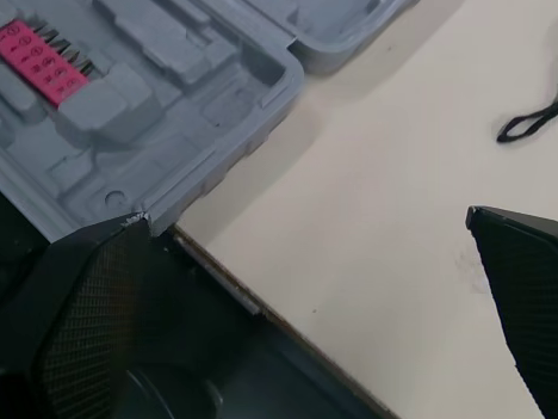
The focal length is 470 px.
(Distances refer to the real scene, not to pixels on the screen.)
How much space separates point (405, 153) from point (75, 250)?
164 mm

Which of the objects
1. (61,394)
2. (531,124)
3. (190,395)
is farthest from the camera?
(190,395)

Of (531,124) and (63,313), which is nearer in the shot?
(63,313)

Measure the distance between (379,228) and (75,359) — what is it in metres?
0.146

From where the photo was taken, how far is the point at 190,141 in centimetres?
18.8

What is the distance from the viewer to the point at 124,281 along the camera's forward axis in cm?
8.7

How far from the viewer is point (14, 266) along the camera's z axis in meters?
0.486

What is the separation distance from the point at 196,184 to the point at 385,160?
0.086m

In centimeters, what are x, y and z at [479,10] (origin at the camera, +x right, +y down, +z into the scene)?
(10.9, -10.7, 24.7)

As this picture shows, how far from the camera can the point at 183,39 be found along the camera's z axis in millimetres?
195

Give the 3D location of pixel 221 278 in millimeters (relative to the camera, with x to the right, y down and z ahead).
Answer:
(-22, 27, 182)

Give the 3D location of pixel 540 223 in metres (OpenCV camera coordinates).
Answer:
(0.046, 0.002, 0.083)

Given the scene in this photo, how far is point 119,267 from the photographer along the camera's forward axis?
84 mm

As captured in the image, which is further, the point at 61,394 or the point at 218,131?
the point at 218,131

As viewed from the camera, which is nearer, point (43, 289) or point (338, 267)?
point (43, 289)

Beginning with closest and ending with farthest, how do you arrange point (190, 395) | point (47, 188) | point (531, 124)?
1. point (47, 188)
2. point (531, 124)
3. point (190, 395)

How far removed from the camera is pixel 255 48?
0.648ft

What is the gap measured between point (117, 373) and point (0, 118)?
0.450 feet

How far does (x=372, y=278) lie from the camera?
0.186 meters

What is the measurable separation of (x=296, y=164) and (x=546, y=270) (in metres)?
0.132

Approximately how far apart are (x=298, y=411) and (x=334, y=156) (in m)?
0.722

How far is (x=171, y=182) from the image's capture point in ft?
0.539

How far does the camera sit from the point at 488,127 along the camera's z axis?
0.220 m
